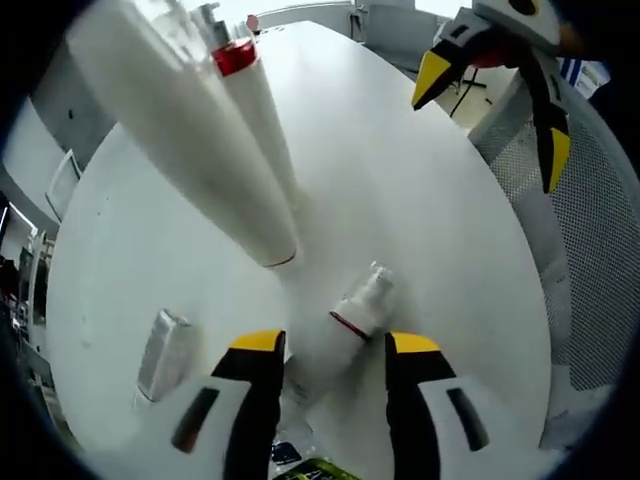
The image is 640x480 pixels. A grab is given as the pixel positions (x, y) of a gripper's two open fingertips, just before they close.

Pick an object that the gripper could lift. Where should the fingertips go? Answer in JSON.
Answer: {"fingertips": [[331, 288], [391, 336]]}

